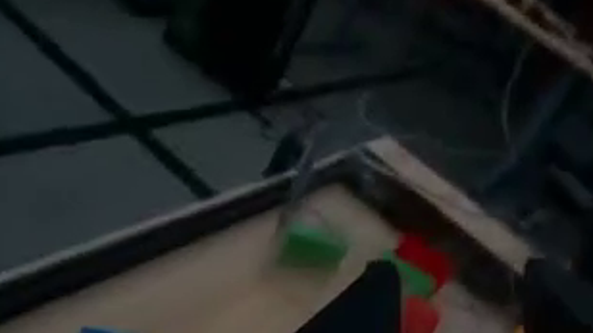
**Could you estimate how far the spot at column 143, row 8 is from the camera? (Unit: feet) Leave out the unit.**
9.5

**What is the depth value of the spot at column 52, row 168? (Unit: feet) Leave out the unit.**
6.2

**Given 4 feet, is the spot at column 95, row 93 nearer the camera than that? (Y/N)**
N

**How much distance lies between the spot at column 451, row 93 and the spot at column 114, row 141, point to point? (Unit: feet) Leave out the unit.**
6.9

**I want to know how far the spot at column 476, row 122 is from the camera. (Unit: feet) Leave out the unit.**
11.1

